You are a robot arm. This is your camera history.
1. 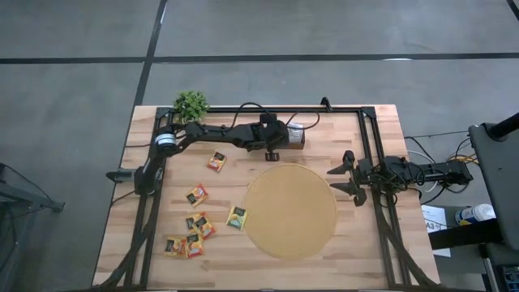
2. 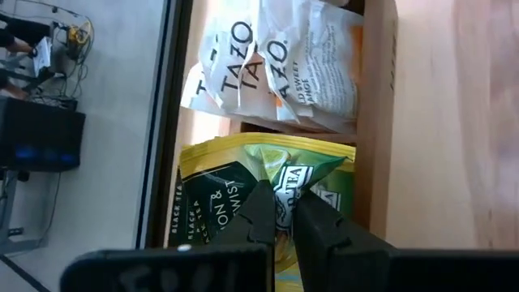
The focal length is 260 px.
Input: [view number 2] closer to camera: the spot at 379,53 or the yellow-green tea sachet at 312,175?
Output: yellow-green tea sachet at 312,175
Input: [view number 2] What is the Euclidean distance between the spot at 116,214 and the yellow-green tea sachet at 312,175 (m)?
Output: 2.407
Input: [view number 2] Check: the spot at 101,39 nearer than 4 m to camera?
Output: Yes
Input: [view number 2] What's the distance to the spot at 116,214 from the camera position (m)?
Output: 2.116
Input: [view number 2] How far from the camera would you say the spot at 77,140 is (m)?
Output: 2.539
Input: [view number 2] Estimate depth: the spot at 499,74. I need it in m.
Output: 0.129
